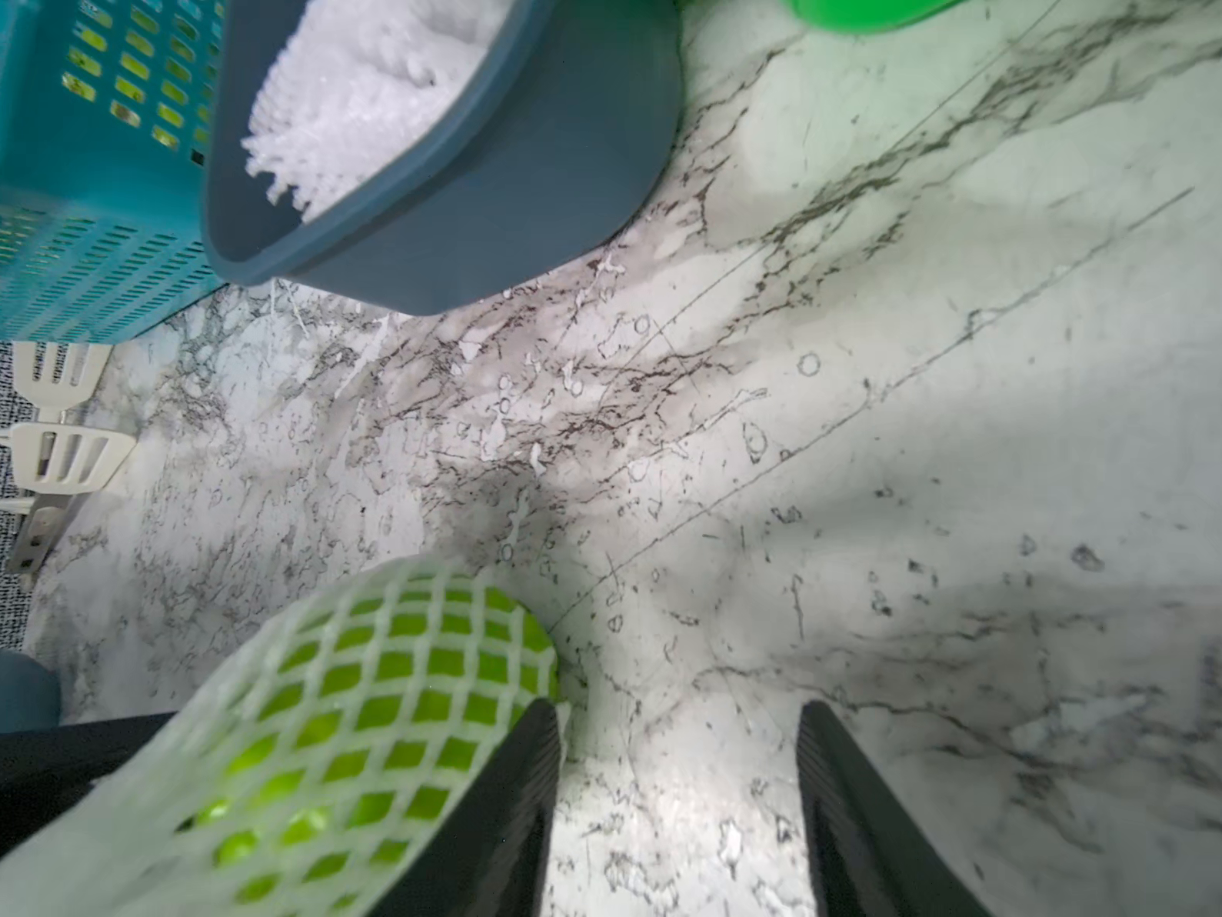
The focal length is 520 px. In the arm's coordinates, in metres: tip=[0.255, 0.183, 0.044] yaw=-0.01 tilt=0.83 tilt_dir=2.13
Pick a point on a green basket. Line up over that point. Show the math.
Green basket: at (95, 68)
Where the gripper would land: (763, 694)
Offset right in the image ≈ -0.245 m
Offset up in the image ≈ 0.210 m
Image right, in the arm's axes = (cos(yaw), sin(yaw)) = (cos(-0.01), sin(-0.01)) = (1.000, -0.010)
Image up, in the arm's axes = (-sin(yaw), cos(yaw)) = (0.010, 1.000)
Move = offset right × image right + offset up × image up = -0.245 × (1.000, -0.010) + 0.210 × (0.010, 1.000) = (-0.243, 0.212) m
Target = tip + move = (0.255, 0.183) + (-0.243, 0.212) = (0.012, 0.395) m
Length of the move = √((-0.243)² + 0.212²) = 0.322 m
Lined up before moving (within 0.02 m)? 0.322 ≥ 0.02, so no
